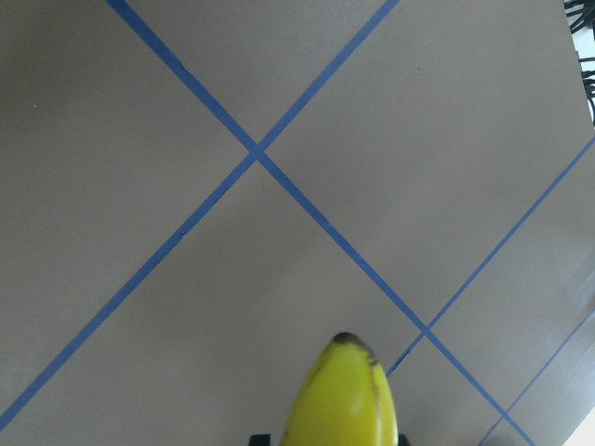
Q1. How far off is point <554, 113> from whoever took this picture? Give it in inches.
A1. 23.3 in

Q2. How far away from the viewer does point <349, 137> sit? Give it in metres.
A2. 0.446 m

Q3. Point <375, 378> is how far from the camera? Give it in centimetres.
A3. 15.8 cm

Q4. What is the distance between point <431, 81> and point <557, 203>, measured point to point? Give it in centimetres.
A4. 35.3 cm

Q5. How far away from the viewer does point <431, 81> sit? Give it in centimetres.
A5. 47.1 cm

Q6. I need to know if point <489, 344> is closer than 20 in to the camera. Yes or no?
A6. no

